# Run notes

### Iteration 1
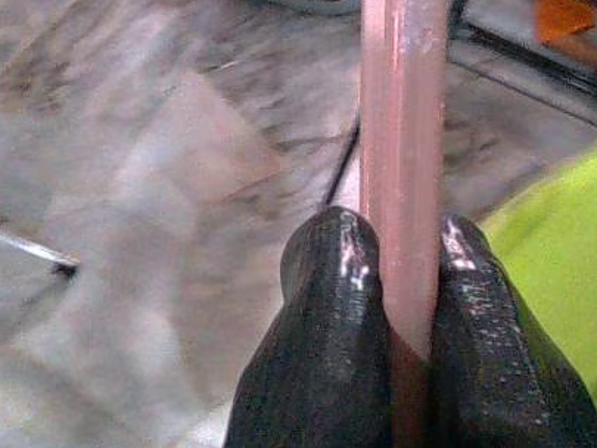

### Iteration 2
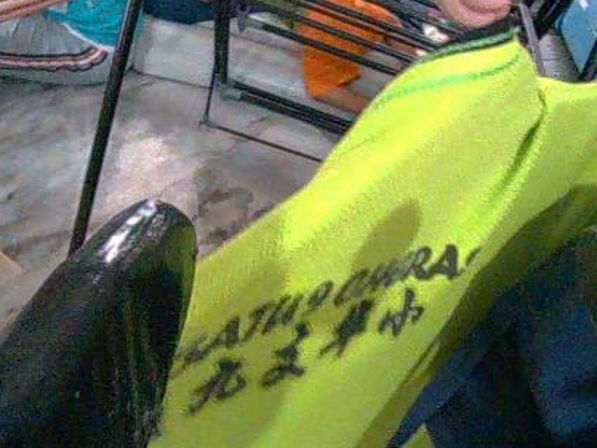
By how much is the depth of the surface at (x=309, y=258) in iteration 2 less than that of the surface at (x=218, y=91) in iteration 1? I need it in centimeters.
105.1

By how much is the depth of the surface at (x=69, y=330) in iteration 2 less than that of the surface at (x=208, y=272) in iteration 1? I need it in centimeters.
87.3

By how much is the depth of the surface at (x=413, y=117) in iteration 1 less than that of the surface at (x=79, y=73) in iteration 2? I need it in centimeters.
122.9

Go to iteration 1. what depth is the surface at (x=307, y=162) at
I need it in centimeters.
111.2

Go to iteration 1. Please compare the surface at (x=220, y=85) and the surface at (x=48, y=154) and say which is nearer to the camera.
surface at (x=48, y=154)

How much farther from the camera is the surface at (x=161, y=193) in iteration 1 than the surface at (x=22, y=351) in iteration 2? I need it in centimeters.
95.1

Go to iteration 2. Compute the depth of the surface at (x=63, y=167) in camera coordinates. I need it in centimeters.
116.1

